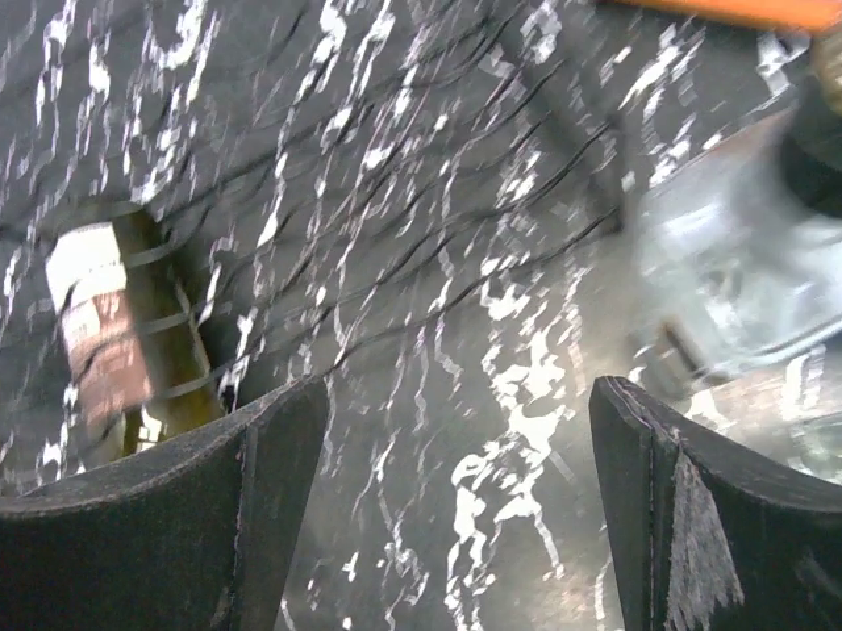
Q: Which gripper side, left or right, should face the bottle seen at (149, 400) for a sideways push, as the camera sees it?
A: Left
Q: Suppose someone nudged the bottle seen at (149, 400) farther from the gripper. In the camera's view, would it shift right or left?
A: Left
